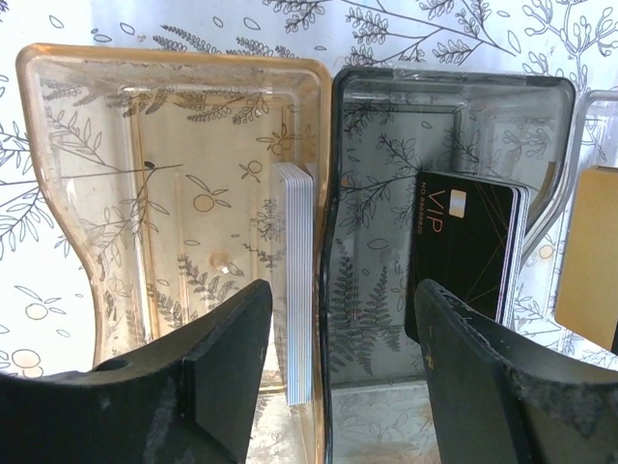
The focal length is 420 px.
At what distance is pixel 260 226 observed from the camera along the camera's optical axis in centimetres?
19.4

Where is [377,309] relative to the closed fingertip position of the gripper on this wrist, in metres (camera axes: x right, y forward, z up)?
(0.023, 0.064, -0.020)

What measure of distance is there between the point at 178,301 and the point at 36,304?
59 mm

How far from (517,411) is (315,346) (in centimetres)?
10.0

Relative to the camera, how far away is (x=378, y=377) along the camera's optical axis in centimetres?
22.4

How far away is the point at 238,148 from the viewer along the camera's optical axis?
18.4 cm

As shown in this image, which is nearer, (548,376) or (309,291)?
(548,376)

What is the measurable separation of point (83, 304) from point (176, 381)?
0.483 ft

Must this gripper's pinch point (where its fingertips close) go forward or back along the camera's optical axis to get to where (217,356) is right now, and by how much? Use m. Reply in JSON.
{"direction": "back", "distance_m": 0.058}

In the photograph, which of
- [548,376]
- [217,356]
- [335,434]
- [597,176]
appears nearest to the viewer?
[548,376]

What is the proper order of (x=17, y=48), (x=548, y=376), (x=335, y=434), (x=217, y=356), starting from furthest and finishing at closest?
(x=335, y=434), (x=17, y=48), (x=217, y=356), (x=548, y=376)

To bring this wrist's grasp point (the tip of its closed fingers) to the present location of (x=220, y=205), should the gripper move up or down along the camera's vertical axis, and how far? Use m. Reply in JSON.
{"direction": "up", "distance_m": 0.032}

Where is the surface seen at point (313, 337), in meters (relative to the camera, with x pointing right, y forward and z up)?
(0.002, 0.149, -0.038)

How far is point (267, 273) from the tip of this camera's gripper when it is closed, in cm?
6.1

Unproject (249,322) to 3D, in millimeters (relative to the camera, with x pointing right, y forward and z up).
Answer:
(-16, 119, -25)

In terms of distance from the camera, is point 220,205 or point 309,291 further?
point 220,205

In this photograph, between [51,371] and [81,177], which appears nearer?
[81,177]

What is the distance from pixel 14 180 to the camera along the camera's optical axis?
178mm

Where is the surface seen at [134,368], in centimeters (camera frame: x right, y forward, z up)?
(-2.9, 7.3, -2.3)

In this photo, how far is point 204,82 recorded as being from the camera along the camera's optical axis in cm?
17.4

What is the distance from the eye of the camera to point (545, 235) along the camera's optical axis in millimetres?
209

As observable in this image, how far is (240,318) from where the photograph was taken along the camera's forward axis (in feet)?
0.359

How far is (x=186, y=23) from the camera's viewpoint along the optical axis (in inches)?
6.69

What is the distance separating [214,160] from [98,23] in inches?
2.59

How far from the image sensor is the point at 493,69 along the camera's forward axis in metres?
0.187

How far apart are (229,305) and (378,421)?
157mm

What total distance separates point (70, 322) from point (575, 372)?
0.202m
